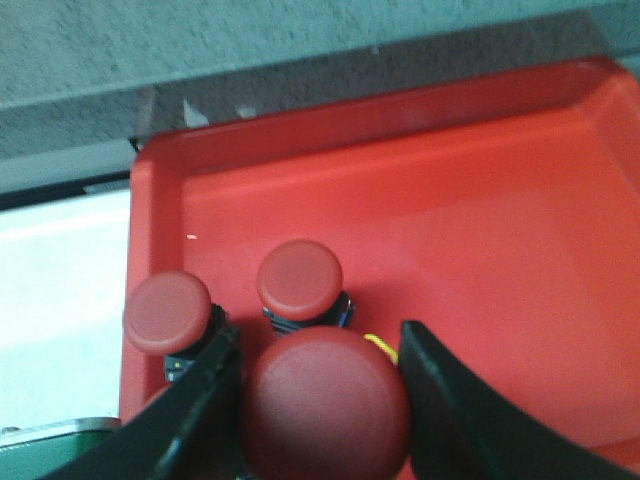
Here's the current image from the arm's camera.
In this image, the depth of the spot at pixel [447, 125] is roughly 34.1 cm.
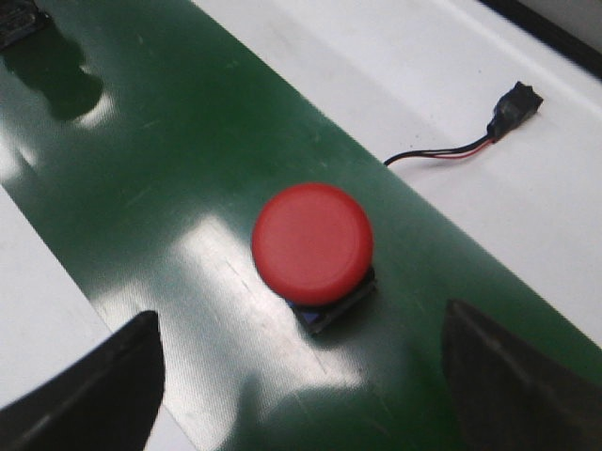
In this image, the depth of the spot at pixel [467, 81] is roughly 32.5 cm.
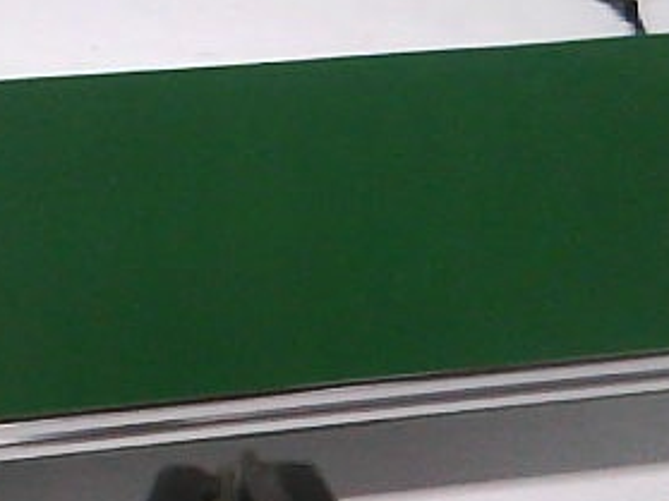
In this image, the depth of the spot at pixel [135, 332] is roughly 36.4 cm.
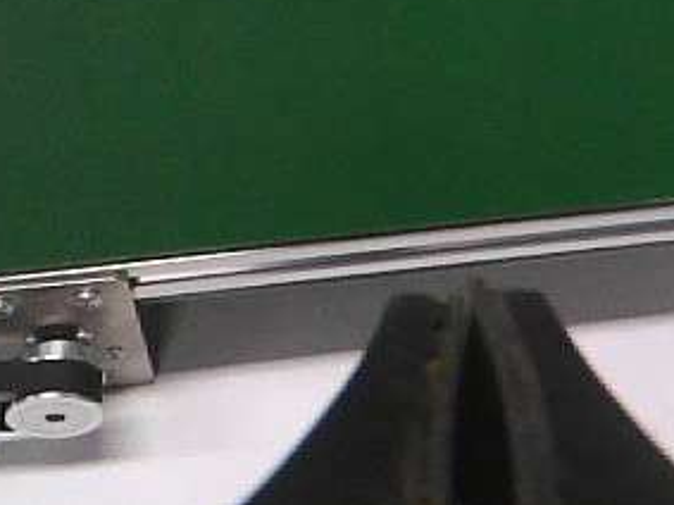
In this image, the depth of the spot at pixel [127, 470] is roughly 39.5 cm.
